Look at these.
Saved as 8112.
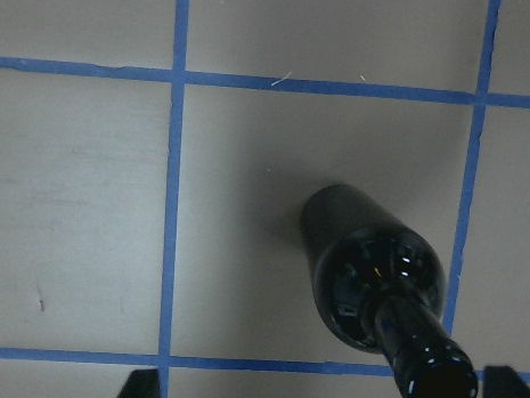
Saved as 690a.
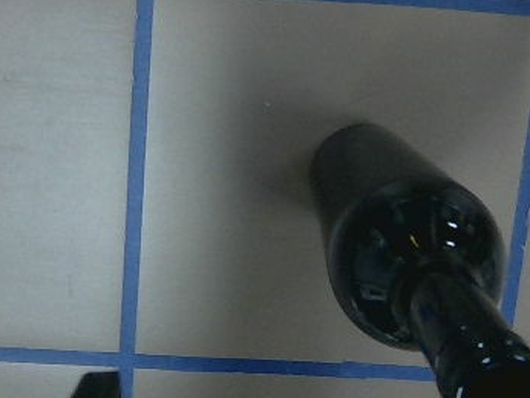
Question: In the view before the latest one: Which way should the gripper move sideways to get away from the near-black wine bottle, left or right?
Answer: left

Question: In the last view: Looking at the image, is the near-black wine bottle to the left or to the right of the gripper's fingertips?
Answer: right

